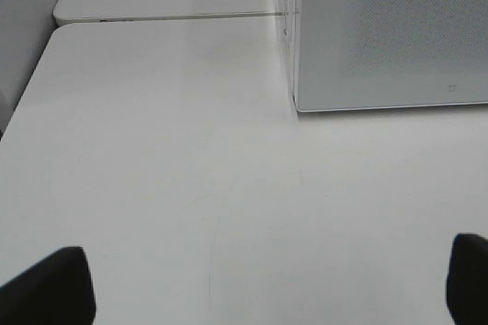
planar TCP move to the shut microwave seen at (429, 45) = 17 cm to the right, then 4 cm up.
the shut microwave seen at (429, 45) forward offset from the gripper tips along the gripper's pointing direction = 39 cm.
